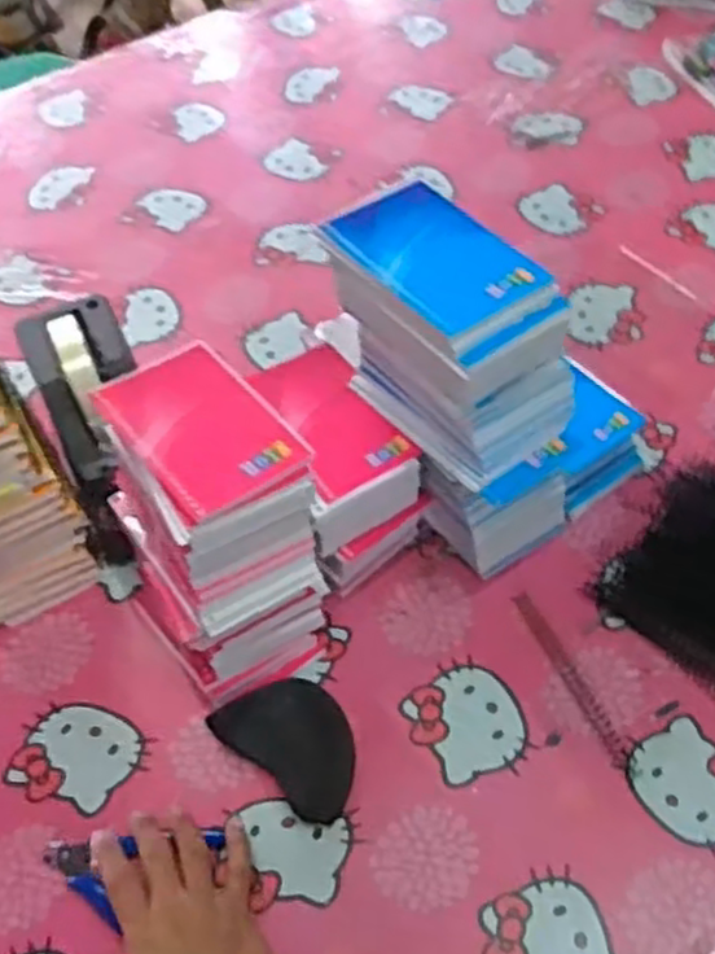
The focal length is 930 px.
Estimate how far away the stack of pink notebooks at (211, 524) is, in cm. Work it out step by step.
Edge pixels: (180, 348), (271, 681)
True span ≈ 23.1 cm
Apparent span = √((271 - 180)² + (681 - 348)²) = 345 px
Depth = focal length × true span / apparent span = 930 × 23.1 / 345 = 62.3 cm
